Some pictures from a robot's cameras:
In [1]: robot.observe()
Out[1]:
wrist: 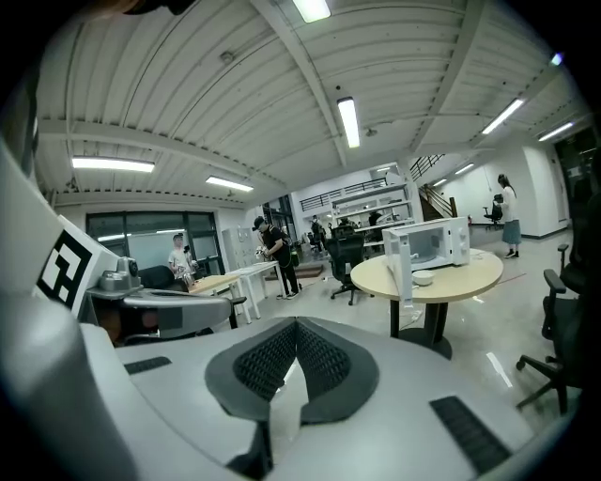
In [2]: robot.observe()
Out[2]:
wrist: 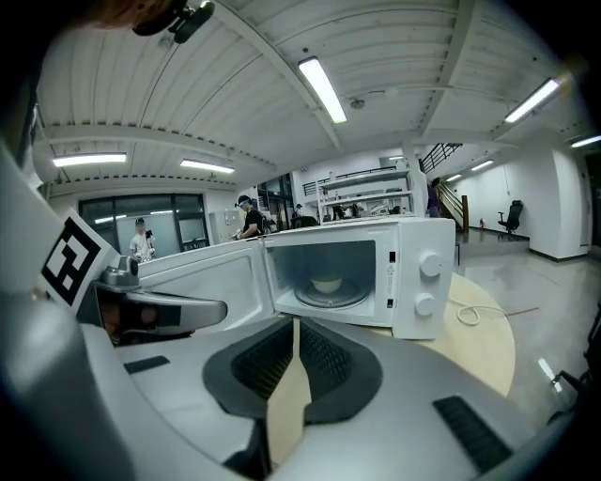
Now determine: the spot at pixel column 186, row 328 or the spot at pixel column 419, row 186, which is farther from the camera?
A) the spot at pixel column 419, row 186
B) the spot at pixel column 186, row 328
A)
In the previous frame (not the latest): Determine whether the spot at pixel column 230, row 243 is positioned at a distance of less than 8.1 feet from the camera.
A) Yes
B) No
B)
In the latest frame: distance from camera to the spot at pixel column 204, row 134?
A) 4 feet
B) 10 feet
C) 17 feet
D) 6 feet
D)
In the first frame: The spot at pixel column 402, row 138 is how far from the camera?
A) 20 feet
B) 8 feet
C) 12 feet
B)
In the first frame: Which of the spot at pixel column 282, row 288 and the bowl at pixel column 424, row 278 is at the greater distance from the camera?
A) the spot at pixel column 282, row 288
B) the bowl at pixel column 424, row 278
A)
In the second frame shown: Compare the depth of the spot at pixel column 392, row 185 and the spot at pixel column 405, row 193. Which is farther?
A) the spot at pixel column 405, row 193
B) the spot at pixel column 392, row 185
B)
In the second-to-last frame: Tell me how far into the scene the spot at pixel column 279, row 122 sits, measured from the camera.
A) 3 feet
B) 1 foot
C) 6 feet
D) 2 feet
C)
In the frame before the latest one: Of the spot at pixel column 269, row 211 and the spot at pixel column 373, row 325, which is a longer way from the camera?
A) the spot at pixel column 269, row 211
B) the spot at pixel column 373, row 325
A)
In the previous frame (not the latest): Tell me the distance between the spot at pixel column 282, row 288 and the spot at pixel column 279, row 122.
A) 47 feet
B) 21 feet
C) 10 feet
C)
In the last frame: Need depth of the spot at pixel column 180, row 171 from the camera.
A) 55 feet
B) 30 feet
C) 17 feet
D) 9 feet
D)
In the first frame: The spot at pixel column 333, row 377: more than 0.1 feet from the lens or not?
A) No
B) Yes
B)
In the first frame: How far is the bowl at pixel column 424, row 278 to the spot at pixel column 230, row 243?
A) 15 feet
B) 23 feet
A)
